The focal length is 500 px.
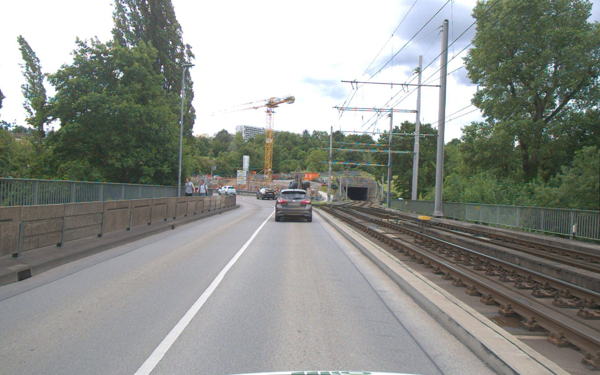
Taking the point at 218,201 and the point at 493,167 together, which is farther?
the point at 493,167

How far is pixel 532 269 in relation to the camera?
1066 cm

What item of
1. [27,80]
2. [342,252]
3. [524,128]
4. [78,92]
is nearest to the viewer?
[342,252]

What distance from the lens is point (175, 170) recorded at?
105ft

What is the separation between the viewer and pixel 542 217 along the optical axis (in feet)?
64.2

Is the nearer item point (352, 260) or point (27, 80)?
point (352, 260)

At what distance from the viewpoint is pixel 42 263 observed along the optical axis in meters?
8.47

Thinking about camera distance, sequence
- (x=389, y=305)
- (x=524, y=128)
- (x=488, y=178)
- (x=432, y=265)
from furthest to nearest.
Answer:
(x=524, y=128) > (x=488, y=178) > (x=432, y=265) > (x=389, y=305)

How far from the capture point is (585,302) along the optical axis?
7.24 meters

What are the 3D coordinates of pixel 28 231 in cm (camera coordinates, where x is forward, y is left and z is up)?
(867, 475, -76)

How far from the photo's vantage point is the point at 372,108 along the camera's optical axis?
4278 cm

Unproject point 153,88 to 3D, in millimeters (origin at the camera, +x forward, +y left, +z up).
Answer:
(33925, 10201, 6116)

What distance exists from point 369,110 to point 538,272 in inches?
1341

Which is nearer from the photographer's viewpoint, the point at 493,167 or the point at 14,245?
the point at 14,245

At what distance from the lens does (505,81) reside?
58057 millimetres

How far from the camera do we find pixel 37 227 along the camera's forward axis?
29.3 feet

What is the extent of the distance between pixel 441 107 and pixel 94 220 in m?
24.9

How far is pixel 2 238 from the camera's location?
789 centimetres

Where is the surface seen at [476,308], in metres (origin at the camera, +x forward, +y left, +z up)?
(5.97, -2.03, -1.40)

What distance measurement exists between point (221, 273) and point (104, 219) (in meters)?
4.84

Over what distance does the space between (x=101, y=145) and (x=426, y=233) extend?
22.4m

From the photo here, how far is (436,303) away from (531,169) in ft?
182

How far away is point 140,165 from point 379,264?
23.4m
